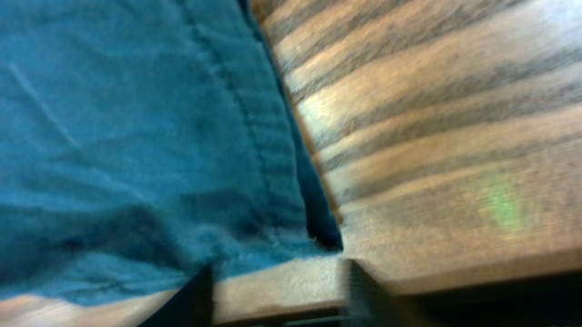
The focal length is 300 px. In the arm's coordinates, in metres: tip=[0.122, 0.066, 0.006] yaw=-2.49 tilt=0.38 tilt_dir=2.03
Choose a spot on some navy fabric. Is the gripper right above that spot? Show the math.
Navy fabric: at (160, 184)
Going straight down, the gripper lands at: (290, 239)
Error right in the image ≈ -0.044 m
Error up in the image ≈ 0.017 m
Image right, in the arm's axes = (cos(yaw), sin(yaw)) = (cos(-2.49), sin(-2.49)) = (-0.795, -0.606)
Image up, in the arm's axes = (-sin(yaw), cos(yaw)) = (0.606, -0.795)
Move = error right × image right + error up × image up = -0.044 × (-0.795, -0.606) + 0.017 × (0.606, -0.795) = (0.045, 0.013) m
Target = tip + move = (0.122, 0.066) + (0.045, 0.013) = (0.167, 0.079) m
Length of the move = √(0.045² + 0.013²) = 0.047 m
Lined up (within 0.02 m)? 0.047 ≥ 0.02, so no
